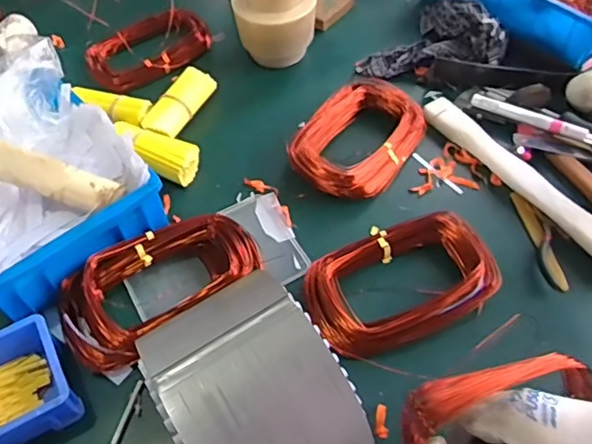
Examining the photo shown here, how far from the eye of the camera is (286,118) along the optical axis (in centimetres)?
76.1

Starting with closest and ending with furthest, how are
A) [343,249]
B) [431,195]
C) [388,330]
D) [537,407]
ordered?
1. [537,407]
2. [388,330]
3. [343,249]
4. [431,195]

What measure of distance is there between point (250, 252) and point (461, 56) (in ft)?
1.403

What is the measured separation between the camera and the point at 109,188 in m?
0.566

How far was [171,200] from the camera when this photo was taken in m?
0.671

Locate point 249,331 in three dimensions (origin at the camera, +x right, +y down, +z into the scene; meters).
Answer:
(-0.029, 0.069, 0.352)

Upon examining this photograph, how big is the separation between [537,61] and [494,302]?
1.415ft

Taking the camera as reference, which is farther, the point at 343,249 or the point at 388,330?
the point at 343,249

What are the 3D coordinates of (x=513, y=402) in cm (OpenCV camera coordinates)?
(16.2, 13.4, 41.5)

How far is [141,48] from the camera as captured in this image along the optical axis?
0.825 metres

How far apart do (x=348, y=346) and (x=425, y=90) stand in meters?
0.400

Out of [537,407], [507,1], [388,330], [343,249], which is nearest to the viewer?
[537,407]

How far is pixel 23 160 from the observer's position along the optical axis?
0.570 meters

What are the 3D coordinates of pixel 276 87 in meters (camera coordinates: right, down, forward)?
(-0.029, -0.196, 0.808)

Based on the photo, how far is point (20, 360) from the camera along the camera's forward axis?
54.1 centimetres

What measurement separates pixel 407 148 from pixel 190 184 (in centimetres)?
26.9

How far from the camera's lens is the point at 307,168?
659mm

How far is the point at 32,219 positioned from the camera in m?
0.590

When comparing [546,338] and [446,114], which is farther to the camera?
[446,114]

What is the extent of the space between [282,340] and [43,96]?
18.45 inches

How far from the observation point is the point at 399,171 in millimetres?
689

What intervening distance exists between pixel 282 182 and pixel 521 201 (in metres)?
0.281

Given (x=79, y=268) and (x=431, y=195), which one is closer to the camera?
(x=79, y=268)
